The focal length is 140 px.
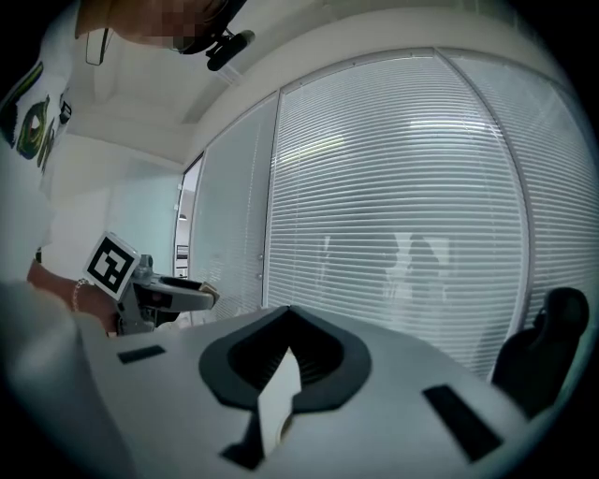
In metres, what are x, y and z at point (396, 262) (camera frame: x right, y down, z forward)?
(0.318, 0.081, 0.397)

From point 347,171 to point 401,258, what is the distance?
0.371m

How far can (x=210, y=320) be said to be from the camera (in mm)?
986

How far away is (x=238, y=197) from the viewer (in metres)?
0.861

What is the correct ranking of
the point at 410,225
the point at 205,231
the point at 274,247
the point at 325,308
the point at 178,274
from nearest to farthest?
the point at 410,225 → the point at 325,308 → the point at 274,247 → the point at 205,231 → the point at 178,274

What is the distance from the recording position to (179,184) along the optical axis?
1.807 meters

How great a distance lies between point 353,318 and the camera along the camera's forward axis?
0.449 meters

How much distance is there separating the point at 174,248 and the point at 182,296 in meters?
2.402

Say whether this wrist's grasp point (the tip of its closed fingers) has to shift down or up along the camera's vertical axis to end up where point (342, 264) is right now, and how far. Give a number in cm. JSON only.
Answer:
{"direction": "down", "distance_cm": 4.5}

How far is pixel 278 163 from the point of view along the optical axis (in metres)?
0.701

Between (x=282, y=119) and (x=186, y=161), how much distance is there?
1984 mm

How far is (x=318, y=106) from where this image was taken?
0.595 metres

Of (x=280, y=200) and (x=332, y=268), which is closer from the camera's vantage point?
(x=332, y=268)

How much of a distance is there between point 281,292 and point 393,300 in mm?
457

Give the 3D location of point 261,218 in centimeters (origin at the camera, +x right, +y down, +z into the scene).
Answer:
(-18.9, -9.9, 72.5)

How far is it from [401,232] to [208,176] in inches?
61.56

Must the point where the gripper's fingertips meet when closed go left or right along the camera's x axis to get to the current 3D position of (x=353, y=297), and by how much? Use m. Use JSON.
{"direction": "right", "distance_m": 0.205}

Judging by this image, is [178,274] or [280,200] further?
[178,274]

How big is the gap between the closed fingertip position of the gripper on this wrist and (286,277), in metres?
0.524

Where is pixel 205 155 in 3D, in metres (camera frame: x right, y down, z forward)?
(-1.074, -0.952, 1.343)

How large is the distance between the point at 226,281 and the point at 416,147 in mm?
1190

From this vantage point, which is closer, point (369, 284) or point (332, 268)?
point (369, 284)

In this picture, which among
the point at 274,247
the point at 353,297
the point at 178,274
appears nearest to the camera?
the point at 353,297

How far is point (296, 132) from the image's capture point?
0.657 meters

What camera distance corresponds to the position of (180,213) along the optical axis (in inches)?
72.41

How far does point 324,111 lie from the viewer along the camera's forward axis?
22.65 inches

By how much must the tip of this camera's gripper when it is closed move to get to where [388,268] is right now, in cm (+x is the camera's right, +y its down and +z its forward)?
(30.5, 4.8, 30.2)
